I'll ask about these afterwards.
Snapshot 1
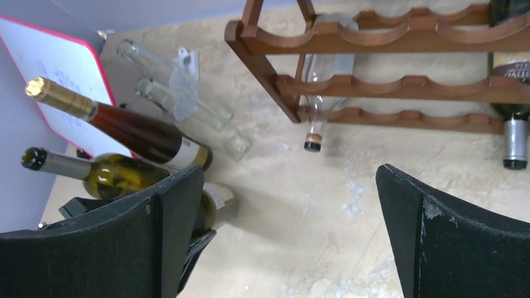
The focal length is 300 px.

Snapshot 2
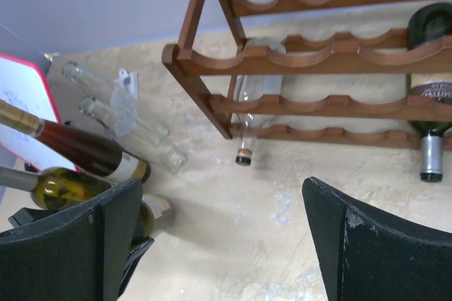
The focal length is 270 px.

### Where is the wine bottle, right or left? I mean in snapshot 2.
Left

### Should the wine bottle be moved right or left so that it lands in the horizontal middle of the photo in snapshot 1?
Right

